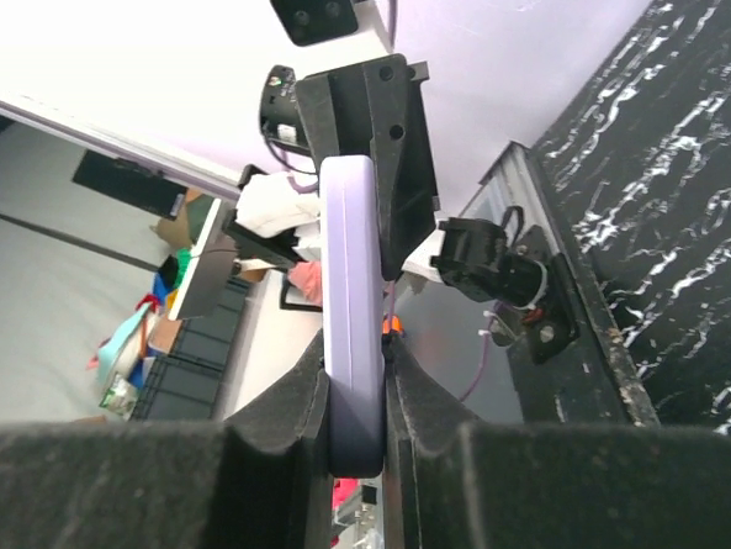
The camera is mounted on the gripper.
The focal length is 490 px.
measured depth of the point at (413, 143) (cm) = 27
the point at (404, 100) depth (cm) = 26
depth of the point at (485, 173) (cm) = 86
3D distance between the point at (485, 173) and the point at (404, 100) (cm) = 64
the point at (265, 313) observed depth (cm) = 284
the point at (310, 237) observed depth (cm) = 61
distance between the point at (310, 237) and the point at (413, 143) (cm) = 35
the point at (709, 218) depth from viewpoint (cm) = 42
